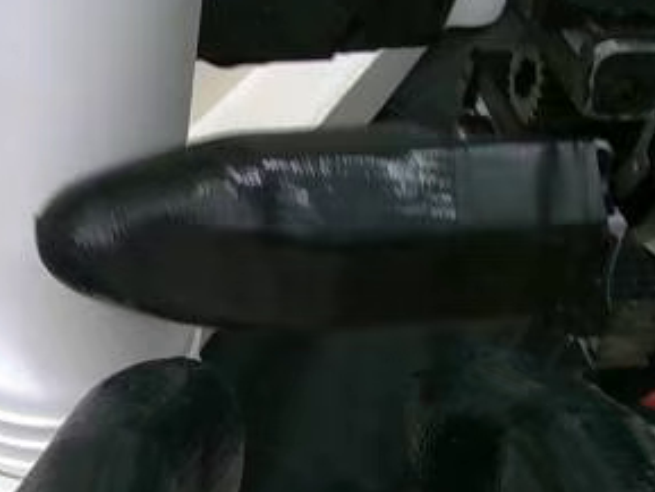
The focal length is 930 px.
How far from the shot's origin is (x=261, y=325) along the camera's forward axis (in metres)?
0.115

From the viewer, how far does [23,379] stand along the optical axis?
16.0cm

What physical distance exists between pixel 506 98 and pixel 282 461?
11.8 cm

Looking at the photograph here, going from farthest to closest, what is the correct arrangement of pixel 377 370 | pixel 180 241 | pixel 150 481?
pixel 377 370 > pixel 180 241 > pixel 150 481

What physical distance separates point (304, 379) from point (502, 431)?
0.186 metres

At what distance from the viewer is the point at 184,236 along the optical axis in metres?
0.110

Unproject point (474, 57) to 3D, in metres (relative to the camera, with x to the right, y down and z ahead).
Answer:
(0.027, -0.034, 0.177)

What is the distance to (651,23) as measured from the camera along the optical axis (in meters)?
0.133

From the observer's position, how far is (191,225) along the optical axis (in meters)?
0.110

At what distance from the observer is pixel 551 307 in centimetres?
12.3

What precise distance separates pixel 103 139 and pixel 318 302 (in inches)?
1.85

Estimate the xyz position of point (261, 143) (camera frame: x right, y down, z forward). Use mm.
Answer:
(-8, -12, 113)

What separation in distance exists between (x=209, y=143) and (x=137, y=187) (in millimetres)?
10

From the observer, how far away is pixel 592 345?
140 millimetres

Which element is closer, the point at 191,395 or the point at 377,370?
the point at 191,395

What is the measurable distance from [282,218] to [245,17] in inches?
2.65

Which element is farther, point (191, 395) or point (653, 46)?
point (653, 46)

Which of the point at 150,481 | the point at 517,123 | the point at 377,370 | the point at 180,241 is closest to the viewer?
the point at 150,481

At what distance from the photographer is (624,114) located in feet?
0.439

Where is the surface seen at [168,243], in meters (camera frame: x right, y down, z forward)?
(-0.019, 0.000, 0.110)

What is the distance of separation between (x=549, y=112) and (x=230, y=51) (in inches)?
2.24

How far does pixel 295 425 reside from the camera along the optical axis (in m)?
0.248

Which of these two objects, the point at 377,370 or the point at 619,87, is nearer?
the point at 619,87
